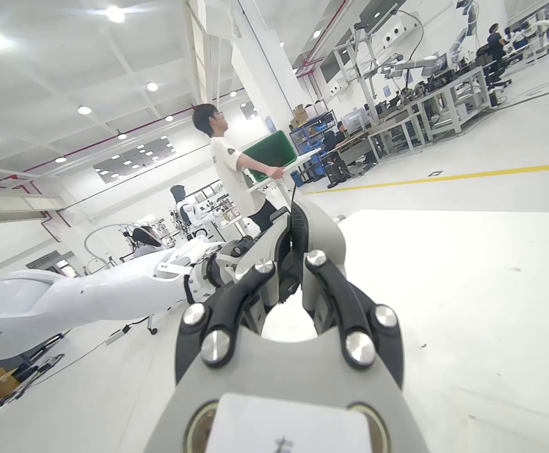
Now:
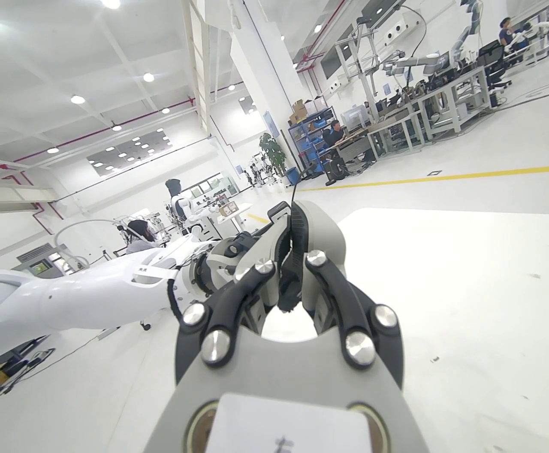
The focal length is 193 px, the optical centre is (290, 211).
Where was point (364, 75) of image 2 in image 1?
[363, 79]
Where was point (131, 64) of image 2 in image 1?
[135, 74]
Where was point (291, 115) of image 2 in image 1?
[292, 120]
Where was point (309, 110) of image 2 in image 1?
[310, 114]
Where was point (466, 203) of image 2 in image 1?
[467, 203]
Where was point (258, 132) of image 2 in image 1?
[259, 137]
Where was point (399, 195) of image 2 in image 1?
[401, 196]
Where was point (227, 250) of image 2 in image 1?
[233, 251]
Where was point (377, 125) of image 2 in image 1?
[377, 128]
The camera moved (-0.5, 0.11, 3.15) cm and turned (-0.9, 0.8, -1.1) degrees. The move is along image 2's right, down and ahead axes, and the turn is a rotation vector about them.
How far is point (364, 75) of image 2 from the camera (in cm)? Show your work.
Match in image 1: (363, 79)
Lens distortion: small
With the camera's turn undone = (363, 79) rotated by (0.9, -0.8, 1.1) degrees = (363, 77)
Parallax in y = 77 - 75 = 2 px, too small to triangulate
Depth ≈ 380.8 cm
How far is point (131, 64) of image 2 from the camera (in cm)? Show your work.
Match in image 1: (135, 74)
Lens distortion: small
With the camera's turn undone = (135, 74) rotated by (0.9, -0.8, 1.1) degrees = (131, 65)
Parallax in y = 65 - 64 = 1 px, too small to triangulate
Depth ≈ 430.9 cm
